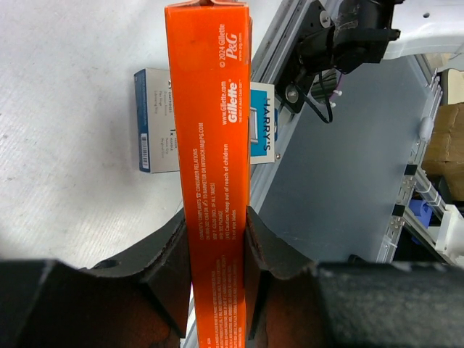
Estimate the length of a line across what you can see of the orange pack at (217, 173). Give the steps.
Physical span ≈ 2.5 cm
Edges: (181, 177), (249, 171)
Span in the image = √((249 - 181)² + (177 - 171)²) = 68 px
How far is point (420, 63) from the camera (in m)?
0.76
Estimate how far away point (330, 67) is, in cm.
43.7
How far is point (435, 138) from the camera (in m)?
1.11
